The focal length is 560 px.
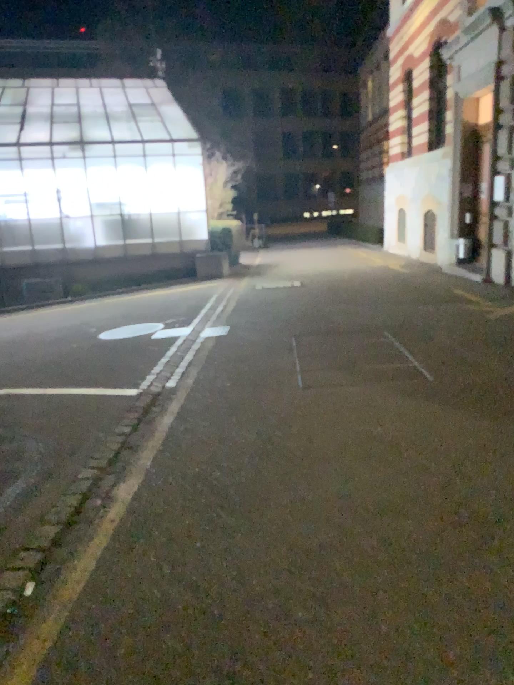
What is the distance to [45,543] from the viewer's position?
2.79m

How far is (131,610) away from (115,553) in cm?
44

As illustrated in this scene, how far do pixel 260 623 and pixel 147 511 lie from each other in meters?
1.11

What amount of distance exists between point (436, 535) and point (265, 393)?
8.07ft

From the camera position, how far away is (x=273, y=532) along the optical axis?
272 cm

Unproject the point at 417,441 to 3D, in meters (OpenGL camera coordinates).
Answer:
(1.04, -0.69, -3.64)

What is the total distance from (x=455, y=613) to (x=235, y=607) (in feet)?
2.72

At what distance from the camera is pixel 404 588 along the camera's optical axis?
88.1 inches

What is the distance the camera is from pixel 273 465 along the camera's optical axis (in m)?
3.48

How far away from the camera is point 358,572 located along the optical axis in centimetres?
236

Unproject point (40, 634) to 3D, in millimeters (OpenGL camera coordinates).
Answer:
(-820, -1137, -2145)

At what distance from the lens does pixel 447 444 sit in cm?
356

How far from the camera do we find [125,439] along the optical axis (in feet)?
13.5

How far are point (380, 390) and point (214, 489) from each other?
198cm

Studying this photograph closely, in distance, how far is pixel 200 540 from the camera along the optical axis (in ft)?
8.87

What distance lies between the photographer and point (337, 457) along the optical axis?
3.51 meters

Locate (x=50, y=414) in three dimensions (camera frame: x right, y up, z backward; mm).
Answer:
(-1682, -655, -4633)
